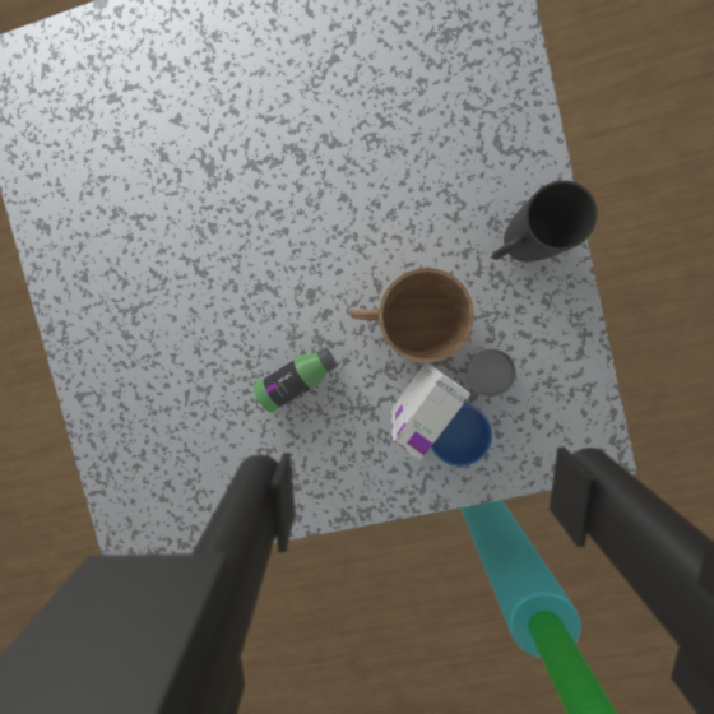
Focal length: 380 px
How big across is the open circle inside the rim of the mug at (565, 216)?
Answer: ~6.5 cm
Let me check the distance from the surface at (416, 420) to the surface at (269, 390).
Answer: ~20.9 cm
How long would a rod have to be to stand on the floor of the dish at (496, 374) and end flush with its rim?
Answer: ~1.1 cm
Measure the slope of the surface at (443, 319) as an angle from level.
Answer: ~0°
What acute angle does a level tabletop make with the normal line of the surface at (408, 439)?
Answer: ~90°
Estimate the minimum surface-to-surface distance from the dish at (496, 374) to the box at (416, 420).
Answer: ~2.5 cm
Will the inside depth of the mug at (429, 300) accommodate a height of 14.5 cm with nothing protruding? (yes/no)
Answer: no
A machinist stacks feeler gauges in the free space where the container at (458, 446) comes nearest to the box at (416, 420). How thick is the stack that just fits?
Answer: ~1.3 cm
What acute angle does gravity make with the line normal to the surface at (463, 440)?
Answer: ~0°
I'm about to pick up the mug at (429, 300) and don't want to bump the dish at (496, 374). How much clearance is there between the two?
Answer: ~3.7 cm
